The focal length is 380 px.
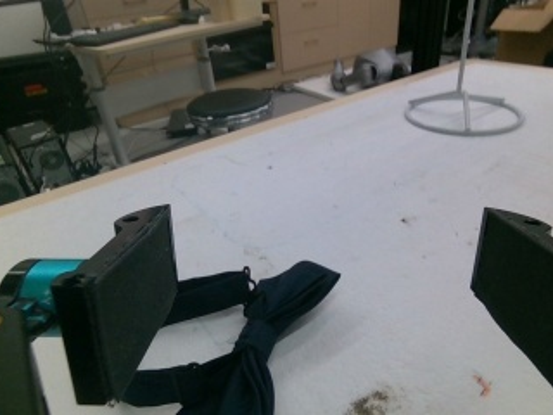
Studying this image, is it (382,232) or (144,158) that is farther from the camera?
(144,158)

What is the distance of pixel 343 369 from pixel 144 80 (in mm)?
1909

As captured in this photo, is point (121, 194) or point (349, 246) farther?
point (121, 194)

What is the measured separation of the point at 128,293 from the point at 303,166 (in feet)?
1.056

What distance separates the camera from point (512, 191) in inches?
12.30

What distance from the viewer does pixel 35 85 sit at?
2.246 m

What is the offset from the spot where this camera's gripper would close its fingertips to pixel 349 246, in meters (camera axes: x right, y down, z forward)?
(0.041, 0.021, 0.160)

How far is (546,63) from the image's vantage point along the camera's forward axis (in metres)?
1.899

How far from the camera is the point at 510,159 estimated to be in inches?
14.12

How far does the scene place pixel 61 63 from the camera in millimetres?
2207

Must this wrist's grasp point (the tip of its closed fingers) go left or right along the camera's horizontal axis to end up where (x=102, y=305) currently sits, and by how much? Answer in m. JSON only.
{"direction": "left", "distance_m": 0.043}

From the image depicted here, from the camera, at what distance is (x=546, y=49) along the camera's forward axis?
1.949m

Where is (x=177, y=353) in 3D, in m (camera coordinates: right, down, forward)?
(-0.055, 0.081, 0.210)

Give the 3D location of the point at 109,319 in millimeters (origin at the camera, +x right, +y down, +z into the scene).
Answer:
(-30, 20, 68)

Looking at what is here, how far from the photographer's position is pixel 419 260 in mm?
253

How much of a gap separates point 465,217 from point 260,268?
0.165 m

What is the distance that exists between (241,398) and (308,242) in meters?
0.135

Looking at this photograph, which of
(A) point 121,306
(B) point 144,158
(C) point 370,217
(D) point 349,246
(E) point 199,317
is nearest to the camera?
(A) point 121,306

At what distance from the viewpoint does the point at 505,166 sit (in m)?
0.347

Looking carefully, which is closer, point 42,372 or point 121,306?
point 121,306

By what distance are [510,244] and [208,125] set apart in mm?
1264

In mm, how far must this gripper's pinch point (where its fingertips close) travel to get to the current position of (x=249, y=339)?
98

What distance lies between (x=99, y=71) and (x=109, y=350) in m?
1.826

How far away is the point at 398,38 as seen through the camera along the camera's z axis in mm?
3320

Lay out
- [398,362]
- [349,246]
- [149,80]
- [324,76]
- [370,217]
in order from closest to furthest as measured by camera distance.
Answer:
[398,362] → [349,246] → [370,217] → [149,80] → [324,76]

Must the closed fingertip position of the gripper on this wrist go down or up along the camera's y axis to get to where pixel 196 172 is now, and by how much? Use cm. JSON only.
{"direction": "up", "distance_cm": 4.5}

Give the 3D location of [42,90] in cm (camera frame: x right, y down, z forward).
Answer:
(-139.9, -69.9, 226.6)
